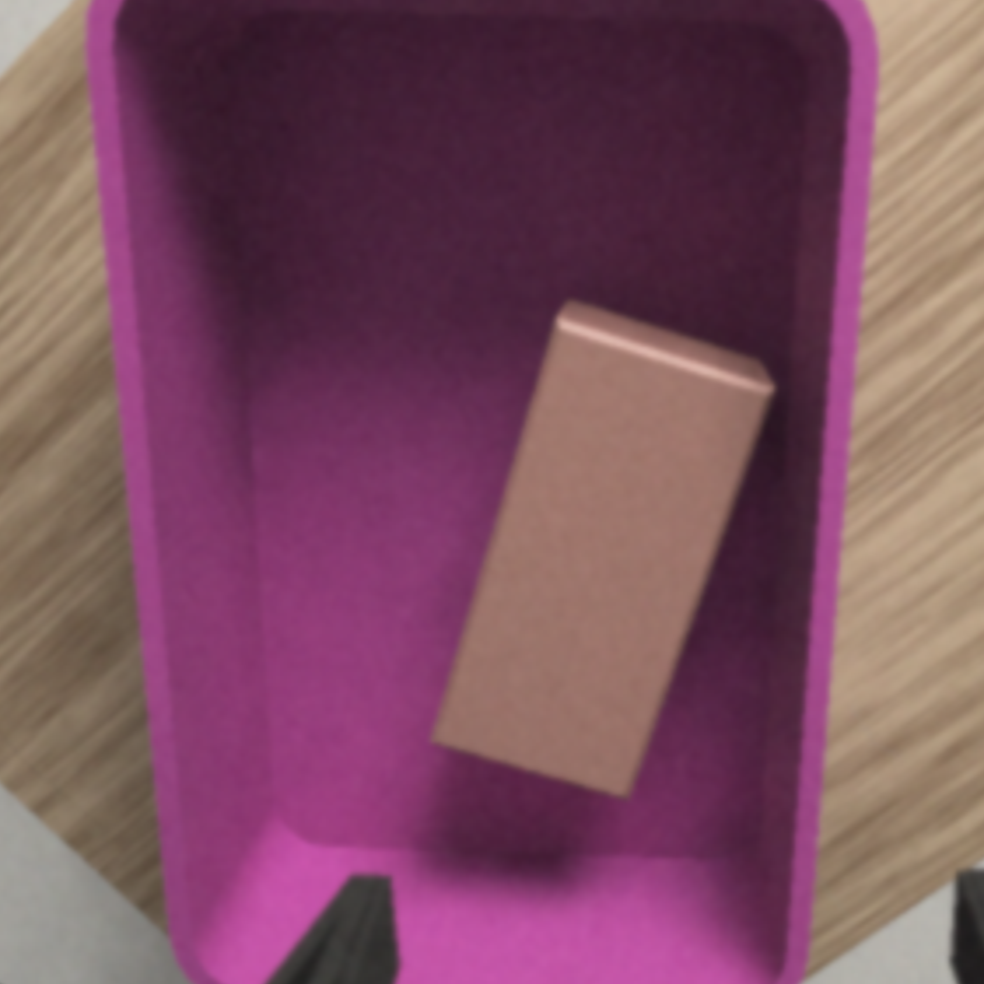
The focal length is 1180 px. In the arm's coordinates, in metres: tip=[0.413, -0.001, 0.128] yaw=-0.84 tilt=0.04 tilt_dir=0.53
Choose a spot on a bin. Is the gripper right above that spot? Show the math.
Bin: at (376, 400)
Where the gripper would land: (664, 645)
Error right in the image: about -0.056 m
Error up in the image: about 0.039 m
Image right, in the arm's axes = (cos(yaw), sin(yaw)) = (cos(-0.84), sin(-0.84)) = (0.667, -0.745)
Image up, in the arm's axes = (-sin(yaw), cos(yaw)) = (0.745, 0.667)
Move = error right * image right + error up * image up = -0.056 * (0.667, -0.745) + 0.039 * (0.745, 0.667) = (-0.008, 0.068) m
Target = tip + move = (0.413, -0.001) + (-0.008, 0.068) = (0.405, 0.067) m
Distance to move = sqrt((-0.008)^2 + 0.068^2) = 0.068 m
Lined up (within 0.02 m)? 0.068 >= 0.02, so no
